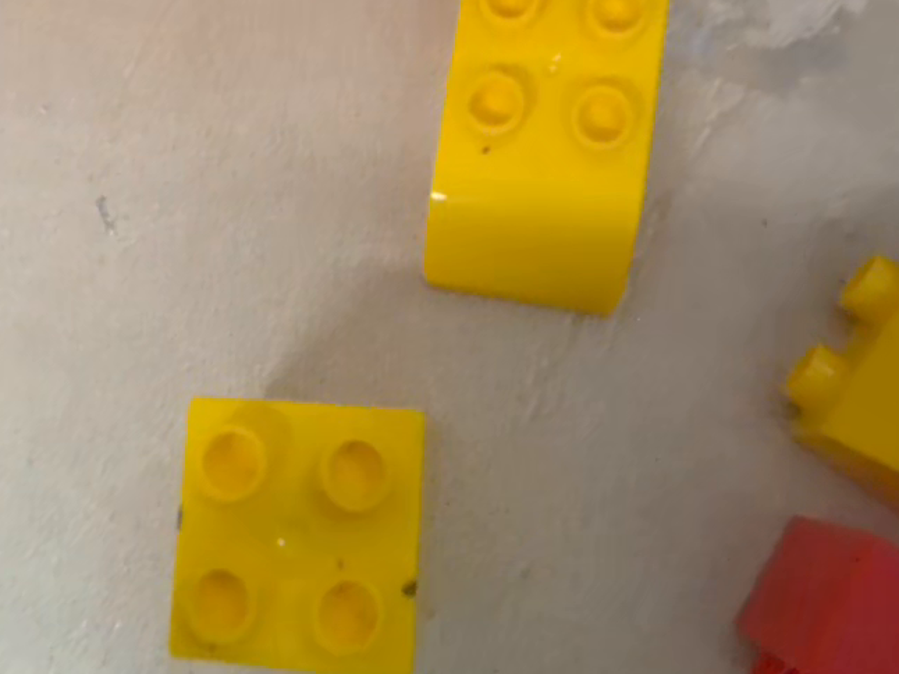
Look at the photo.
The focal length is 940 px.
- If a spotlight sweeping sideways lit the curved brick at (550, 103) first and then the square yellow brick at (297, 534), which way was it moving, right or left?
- Left.
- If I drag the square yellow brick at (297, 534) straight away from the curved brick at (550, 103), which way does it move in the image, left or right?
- Left.
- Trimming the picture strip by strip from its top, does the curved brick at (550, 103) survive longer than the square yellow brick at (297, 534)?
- No.
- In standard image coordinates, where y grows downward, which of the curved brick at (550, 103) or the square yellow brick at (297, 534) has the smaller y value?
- The curved brick.
